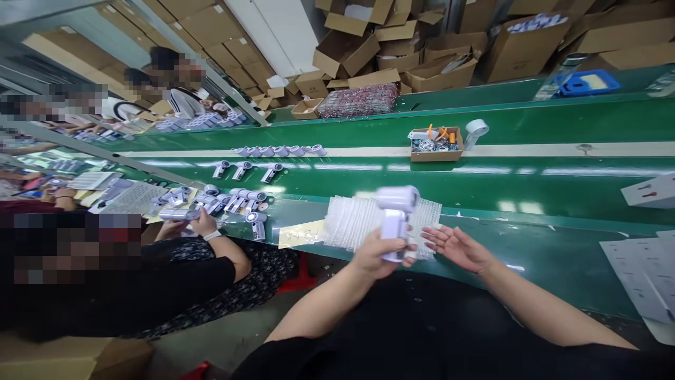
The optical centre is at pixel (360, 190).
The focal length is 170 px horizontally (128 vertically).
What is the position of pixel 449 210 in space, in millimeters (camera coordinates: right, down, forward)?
(318, 97, 591)

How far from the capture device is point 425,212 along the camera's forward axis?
0.58m

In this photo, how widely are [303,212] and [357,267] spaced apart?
1.912 feet

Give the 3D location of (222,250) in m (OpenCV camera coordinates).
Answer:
(-0.524, 0.305, 0.628)

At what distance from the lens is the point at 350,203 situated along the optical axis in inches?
22.62

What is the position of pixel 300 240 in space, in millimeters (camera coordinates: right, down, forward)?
(-233, 262, 649)

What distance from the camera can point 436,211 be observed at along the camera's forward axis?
59.1cm

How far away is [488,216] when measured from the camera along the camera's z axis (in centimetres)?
55.8

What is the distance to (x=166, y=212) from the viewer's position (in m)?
0.68

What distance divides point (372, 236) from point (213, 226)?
75.2 centimetres

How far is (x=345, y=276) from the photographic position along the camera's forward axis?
0.856 ft

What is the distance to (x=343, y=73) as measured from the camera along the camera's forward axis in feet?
6.86

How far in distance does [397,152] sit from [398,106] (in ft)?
1.57

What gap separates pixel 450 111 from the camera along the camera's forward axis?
879mm

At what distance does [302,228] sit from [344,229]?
0.24 metres

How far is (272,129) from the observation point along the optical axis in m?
1.33
